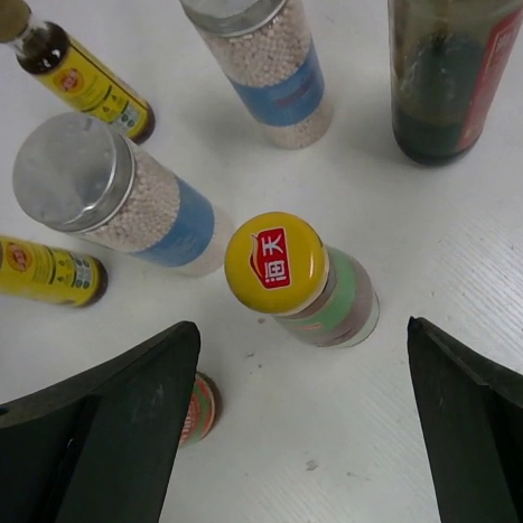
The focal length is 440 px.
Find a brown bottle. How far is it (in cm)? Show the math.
Position in the image: (50, 55)
Edges: (42, 81), (76, 41)
Size in pixels = sqrt((76 - 42)**2 + (81 - 41)**2) = 52 px
Real size ~ 3.4 cm
Depth = focal length * real size / size in pixels = 440 * 3.4 / 52 = 28.8 cm
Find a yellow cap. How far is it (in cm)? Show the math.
Position in the image: (277, 258)
Edges: (225, 263), (327, 263)
Size in pixels = 327 - 225 = 102 px
Real size ~ 3.2 cm
Depth = focal length * real size / size in pixels = 440 * 3.2 / 102 = 13.8 cm
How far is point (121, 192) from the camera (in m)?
0.21
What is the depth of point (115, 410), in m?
0.09
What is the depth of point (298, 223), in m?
0.14
